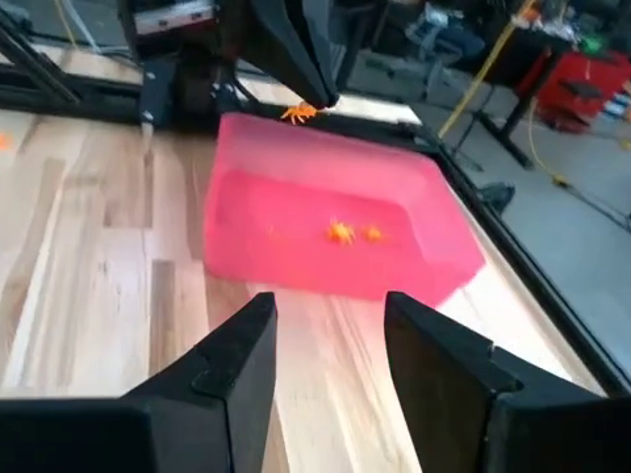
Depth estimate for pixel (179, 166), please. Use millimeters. roughly 472 millimetres
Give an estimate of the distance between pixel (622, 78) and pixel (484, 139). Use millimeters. roughly 1529 millimetres
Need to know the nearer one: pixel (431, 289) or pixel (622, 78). pixel (431, 289)
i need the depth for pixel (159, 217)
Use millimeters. roughly 404 millimetres
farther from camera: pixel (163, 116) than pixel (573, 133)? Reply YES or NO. NO
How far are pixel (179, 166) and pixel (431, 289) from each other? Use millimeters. roughly 299 millimetres
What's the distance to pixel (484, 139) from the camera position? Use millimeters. roughly 3113 millimetres
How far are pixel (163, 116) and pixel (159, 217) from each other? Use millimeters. roughly 160 millimetres
